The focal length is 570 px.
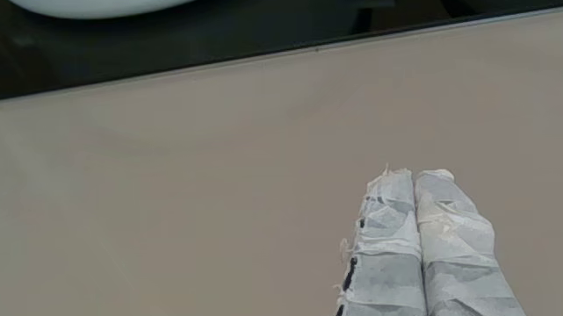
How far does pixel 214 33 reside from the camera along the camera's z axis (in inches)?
16.64

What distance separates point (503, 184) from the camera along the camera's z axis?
0.268 metres

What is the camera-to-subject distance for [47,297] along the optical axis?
29.1 cm

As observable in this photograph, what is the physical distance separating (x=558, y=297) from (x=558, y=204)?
5.0cm

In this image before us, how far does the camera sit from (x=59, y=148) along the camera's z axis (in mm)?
373

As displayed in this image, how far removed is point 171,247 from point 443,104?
0.165 metres

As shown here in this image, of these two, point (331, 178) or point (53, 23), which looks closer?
point (331, 178)

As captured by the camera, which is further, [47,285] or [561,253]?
[47,285]

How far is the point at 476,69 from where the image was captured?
33.1cm

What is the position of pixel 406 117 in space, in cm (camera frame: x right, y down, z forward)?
(7.0, -2.3, 31.5)

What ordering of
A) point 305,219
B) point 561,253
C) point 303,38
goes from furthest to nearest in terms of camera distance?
point 303,38 → point 305,219 → point 561,253

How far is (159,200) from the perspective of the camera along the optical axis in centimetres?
31.8

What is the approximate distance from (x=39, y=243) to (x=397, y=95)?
0.690 ft

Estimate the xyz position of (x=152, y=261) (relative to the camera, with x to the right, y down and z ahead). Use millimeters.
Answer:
(-62, 51, 289)

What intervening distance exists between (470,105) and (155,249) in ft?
0.604

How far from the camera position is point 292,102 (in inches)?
13.73

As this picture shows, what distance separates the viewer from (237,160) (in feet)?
1.065

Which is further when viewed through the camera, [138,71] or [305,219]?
[138,71]

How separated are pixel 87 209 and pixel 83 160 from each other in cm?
4.2

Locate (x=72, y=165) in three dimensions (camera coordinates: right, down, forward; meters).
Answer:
(-0.121, 0.006, 0.358)

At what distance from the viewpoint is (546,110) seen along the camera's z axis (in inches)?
11.62

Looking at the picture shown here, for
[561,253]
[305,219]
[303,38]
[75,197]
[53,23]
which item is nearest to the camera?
[561,253]

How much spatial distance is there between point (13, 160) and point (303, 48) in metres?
0.191
